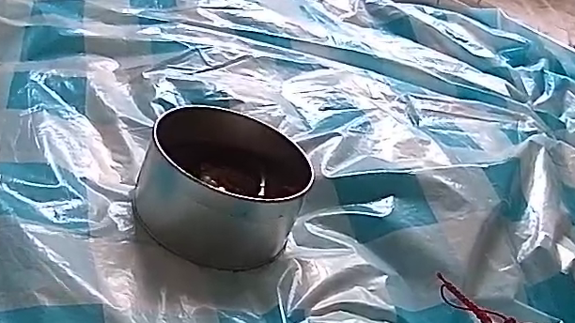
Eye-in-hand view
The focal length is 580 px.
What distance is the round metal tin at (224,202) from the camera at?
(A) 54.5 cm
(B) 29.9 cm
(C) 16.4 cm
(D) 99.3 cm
B

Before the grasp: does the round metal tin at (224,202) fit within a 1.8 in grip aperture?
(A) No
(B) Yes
A

